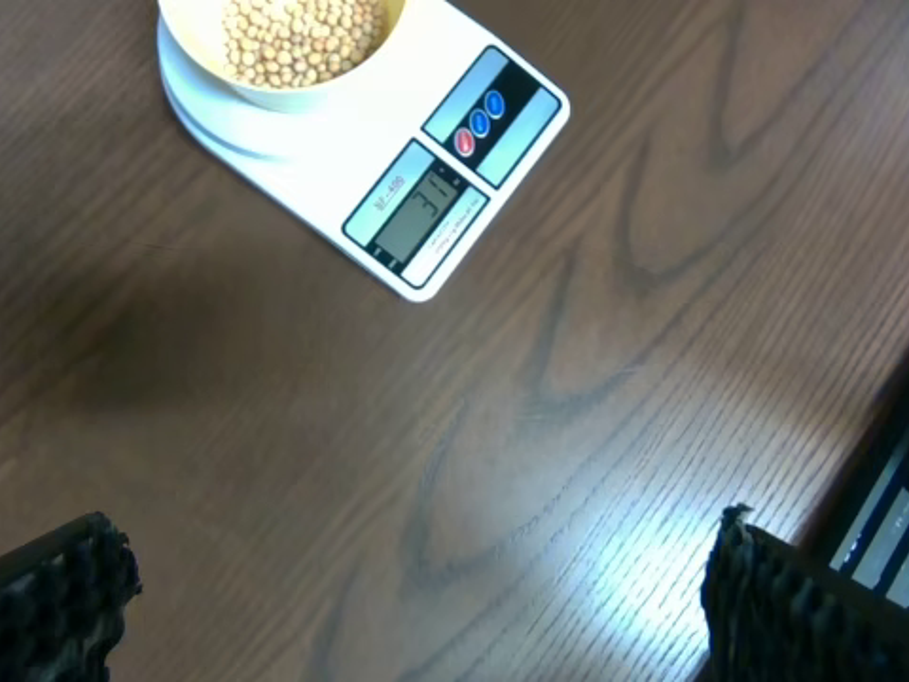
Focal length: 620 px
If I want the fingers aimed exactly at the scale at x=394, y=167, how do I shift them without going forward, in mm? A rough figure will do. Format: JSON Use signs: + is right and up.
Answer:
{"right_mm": -17, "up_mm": 9}
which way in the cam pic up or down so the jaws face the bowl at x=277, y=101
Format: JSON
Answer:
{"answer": "up"}
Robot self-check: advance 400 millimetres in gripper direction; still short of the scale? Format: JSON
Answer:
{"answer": false}
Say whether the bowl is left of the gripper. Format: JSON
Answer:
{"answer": true}
